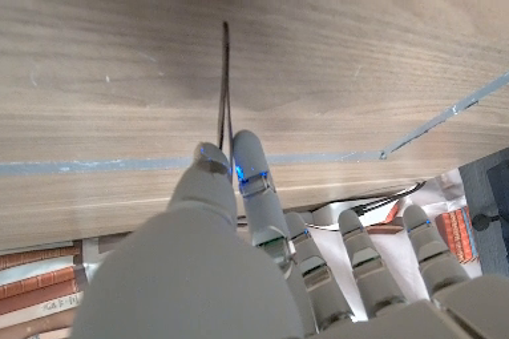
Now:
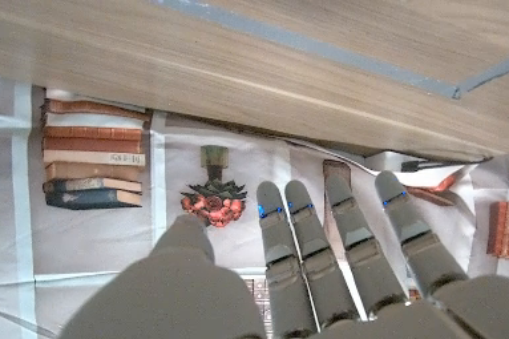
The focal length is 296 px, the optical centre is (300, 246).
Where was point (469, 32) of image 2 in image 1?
[383, 118]
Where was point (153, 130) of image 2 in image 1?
[87, 263]
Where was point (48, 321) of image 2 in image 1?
out of view
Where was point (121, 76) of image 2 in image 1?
[37, 227]
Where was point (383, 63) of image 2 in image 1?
[310, 154]
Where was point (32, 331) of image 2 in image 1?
out of view
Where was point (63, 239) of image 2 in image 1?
out of view
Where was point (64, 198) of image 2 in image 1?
out of view
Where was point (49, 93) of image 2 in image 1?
out of view
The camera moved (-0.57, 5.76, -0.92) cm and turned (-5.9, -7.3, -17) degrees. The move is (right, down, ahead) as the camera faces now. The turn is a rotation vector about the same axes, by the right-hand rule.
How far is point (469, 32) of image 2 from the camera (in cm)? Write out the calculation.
Same point in image 1: (383, 118)
Lens distortion: small, but non-square pixels can throw off triangulation
Estimated depth: about 21.4 cm
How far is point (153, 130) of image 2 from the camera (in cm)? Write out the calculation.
Same point in image 1: (87, 263)
Lens distortion: small, but non-square pixels can throw off triangulation
Estimated depth: about 43.4 cm
